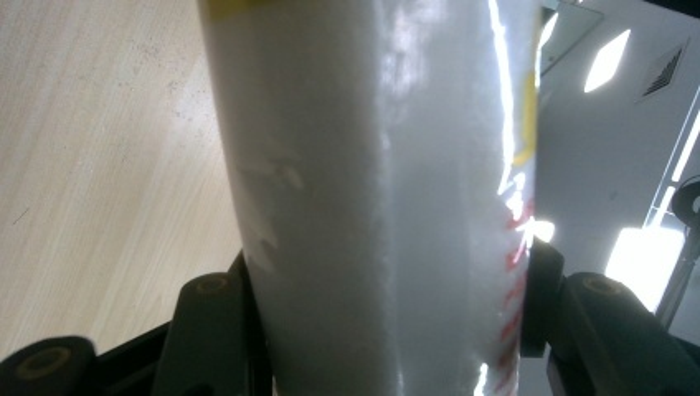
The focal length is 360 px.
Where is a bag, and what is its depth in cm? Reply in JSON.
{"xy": [372, 198], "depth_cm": 5.5}
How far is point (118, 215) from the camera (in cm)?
21.8
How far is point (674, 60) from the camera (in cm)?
162.7
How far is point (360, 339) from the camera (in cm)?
6.3
